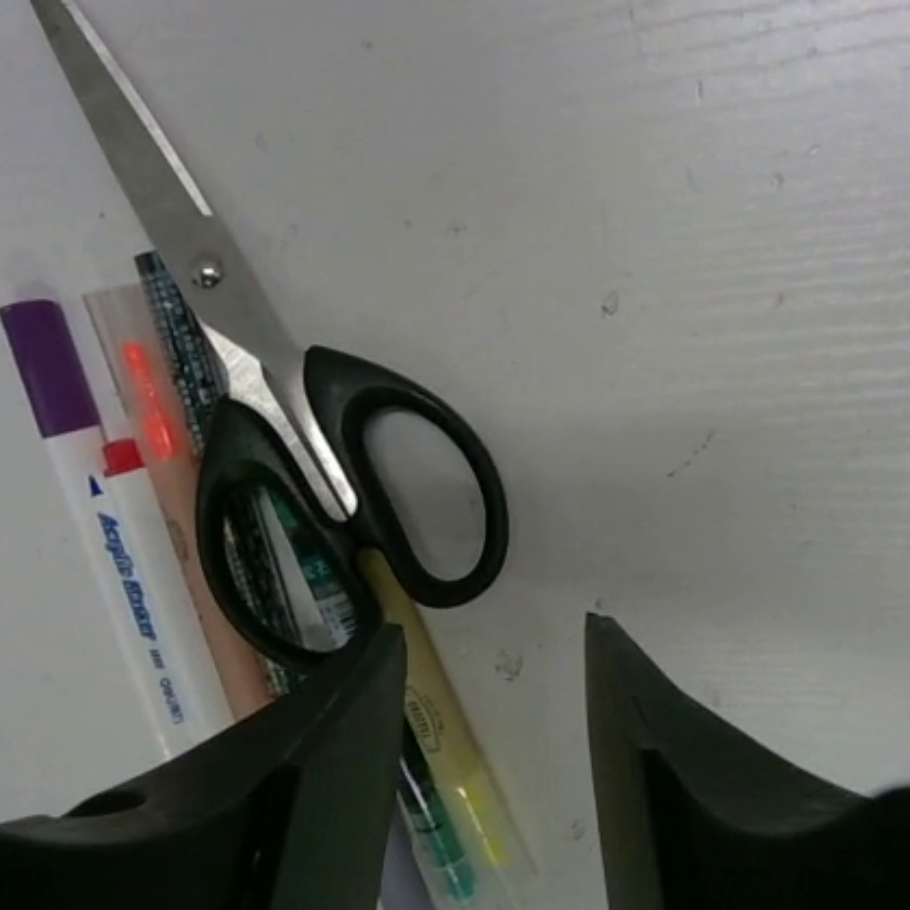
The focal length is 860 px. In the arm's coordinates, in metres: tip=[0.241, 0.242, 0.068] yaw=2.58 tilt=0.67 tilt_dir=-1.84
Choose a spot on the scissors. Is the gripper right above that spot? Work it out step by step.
Scissors: at (287, 434)
Where the gripper would land: (546, 566)
Gap right in the image ≈ -0.051 m
Gap up in the image ≈ 0.030 m
Image right, in the arm's axes = (cos(yaw), sin(yaw)) = (cos(2.58), sin(2.58)) = (-0.846, 0.533)
Image up, in the arm's axes = (-sin(yaw), cos(yaw)) = (-0.533, -0.846)
Move = gap right × image right + gap up × image up = -0.051 × (-0.846, 0.533) + 0.030 × (-0.533, -0.846) = (0.027, -0.053) m
New position = tip + move = (0.241, 0.242) + (0.027, -0.053) = (0.268, 0.189) m
Distance to move = √(0.027² + (-0.053)²) = 0.059 m
Lined up (within 0.02 m)? 0.059 ≥ 0.02, so no
